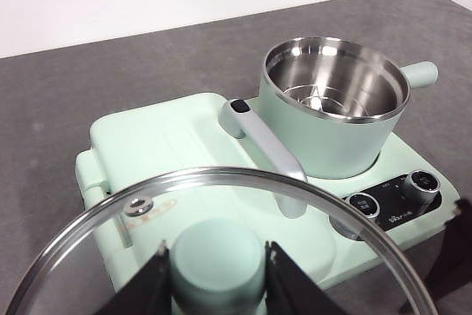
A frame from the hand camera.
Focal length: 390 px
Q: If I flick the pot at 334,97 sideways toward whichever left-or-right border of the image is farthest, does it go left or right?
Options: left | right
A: left
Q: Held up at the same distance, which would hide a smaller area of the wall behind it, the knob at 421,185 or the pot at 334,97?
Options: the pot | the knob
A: the knob
